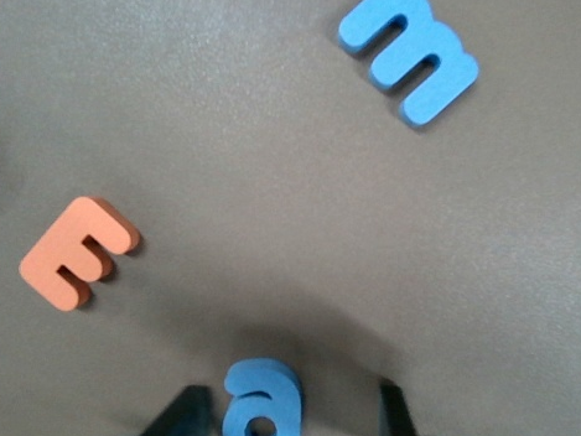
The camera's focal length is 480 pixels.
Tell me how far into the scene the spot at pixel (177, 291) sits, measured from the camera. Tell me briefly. Close to 14.9 centimeters.
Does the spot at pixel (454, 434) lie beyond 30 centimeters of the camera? No.
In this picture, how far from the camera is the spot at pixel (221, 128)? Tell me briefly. About 14.4 centimeters.
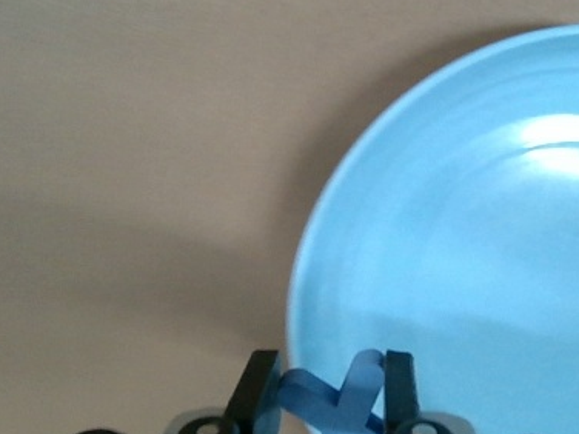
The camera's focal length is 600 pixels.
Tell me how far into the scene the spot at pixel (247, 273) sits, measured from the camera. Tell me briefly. Close to 22.7 centimeters.
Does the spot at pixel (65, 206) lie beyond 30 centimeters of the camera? No.
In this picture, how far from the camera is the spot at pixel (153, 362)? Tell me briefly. About 23.8 centimeters.
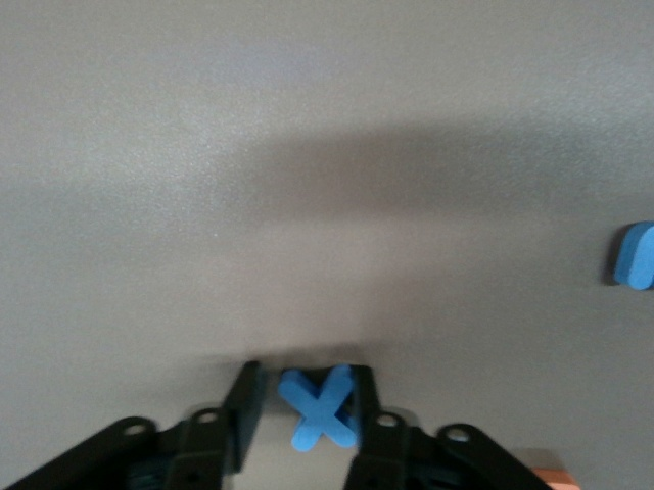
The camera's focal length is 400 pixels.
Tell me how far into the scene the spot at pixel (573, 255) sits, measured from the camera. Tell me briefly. Close to 14.4 centimeters.
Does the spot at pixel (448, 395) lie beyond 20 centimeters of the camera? No.
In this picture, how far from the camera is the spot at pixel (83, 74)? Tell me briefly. About 13.5 centimeters.
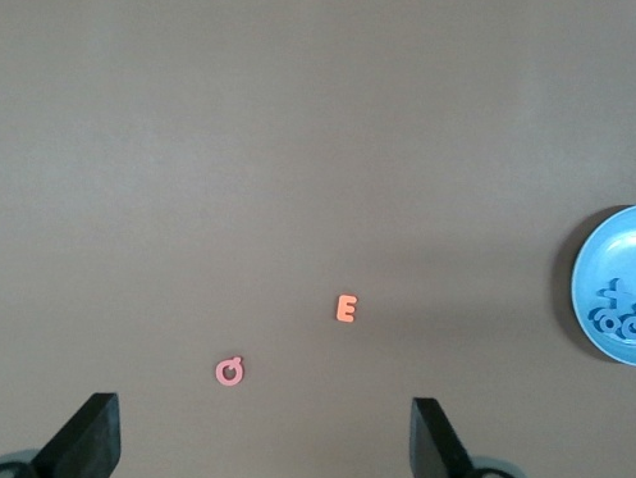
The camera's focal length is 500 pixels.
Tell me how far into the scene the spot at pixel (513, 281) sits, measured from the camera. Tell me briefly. Close to 62.5 centimeters.
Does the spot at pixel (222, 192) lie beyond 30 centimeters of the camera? Yes.
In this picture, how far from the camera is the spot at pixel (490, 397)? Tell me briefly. About 63.3 centimeters.
